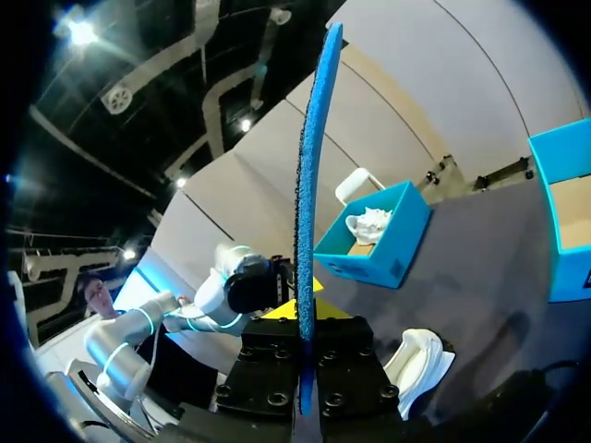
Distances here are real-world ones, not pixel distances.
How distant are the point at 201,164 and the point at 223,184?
4.167 metres

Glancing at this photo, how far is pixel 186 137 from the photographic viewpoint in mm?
3947

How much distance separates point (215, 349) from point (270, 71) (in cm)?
584.6

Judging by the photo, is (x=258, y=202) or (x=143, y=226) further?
(x=143, y=226)

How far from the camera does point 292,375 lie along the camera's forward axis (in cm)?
5.8

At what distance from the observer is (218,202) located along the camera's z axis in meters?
1.608

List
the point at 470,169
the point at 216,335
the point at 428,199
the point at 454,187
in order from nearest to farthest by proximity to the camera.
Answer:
1. the point at 470,169
2. the point at 454,187
3. the point at 216,335
4. the point at 428,199

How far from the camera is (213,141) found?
4602 mm

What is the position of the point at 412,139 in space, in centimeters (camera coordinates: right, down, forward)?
(123.0, -103.4, 190.2)

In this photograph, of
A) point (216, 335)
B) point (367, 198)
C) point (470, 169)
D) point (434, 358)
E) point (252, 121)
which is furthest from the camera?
point (252, 121)

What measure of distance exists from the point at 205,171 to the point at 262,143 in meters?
0.668

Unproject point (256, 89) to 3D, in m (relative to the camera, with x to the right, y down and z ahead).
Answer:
(-1.400, -3.705, 4.128)

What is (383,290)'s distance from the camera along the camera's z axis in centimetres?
51.6

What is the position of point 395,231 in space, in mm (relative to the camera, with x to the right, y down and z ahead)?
(233, 11, 485)

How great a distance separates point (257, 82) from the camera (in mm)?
3946

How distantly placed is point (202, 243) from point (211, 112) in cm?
413.0

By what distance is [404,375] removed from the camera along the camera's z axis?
245 millimetres

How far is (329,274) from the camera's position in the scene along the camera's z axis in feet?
2.786

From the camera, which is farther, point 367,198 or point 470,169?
point 470,169

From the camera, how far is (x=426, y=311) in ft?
1.144

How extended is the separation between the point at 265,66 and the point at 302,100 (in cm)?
338.4

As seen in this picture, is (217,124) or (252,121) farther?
(252,121)

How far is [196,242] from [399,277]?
1.678 meters
